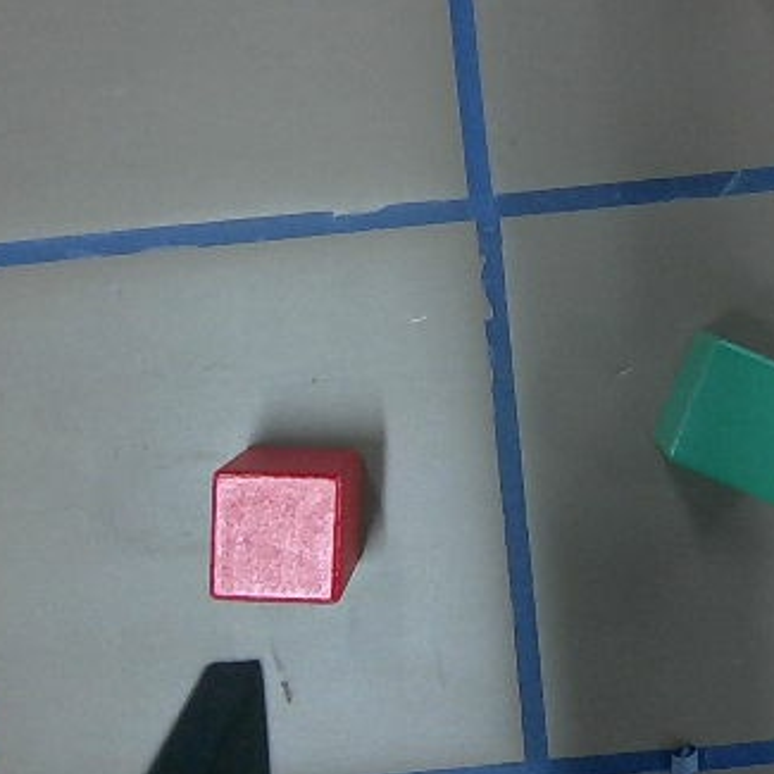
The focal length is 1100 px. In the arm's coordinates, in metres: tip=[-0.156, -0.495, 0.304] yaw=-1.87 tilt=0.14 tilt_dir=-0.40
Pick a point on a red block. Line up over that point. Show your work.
Red block: pixel (289, 506)
Spot straight below the gripper: (536, 438)
Offset right in the image ≈ -0.093 m
Offset up in the image ≈ -0.017 m
Image right, in the arm's axes = (cos(yaw), sin(yaw)) = (cos(-1.87), sin(-1.87)) = (-0.295, -0.956)
Image up, in the arm's axes = (-sin(yaw), cos(yaw)) = (0.956, -0.295)
Move = offset right × image right + offset up × image up = -0.093 × (-0.295, -0.956) + (-0.017) × (0.956, -0.295) = (0.011, 0.094) m
Target = tip + move = (-0.156, -0.495) + (0.011, 0.094) = (-0.145, -0.401) m
Length of the move = √(0.011² + 0.094²) = 0.095 m
Already lined up (within 0.02 m)? 0.095 ≥ 0.02, so no
